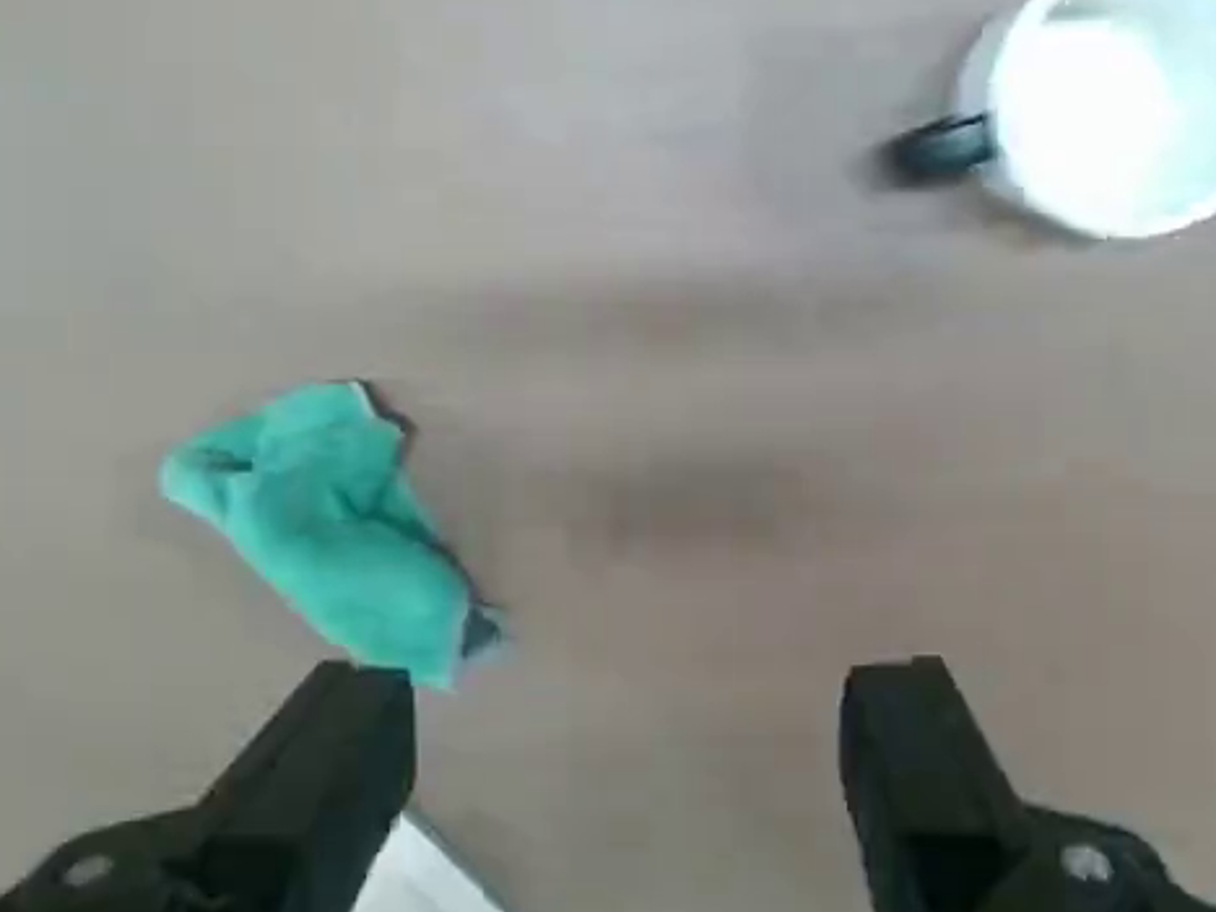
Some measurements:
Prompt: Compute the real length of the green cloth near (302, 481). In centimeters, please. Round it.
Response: 13 cm or so.

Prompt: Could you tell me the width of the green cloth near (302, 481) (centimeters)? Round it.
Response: Approximately 7 cm.

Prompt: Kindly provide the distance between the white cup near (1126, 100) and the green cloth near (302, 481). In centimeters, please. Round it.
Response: My estimate is 36 cm.

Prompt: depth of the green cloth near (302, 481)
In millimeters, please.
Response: It's 412 mm away.

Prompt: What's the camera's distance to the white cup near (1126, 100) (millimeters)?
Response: Somewhere near 393 mm.

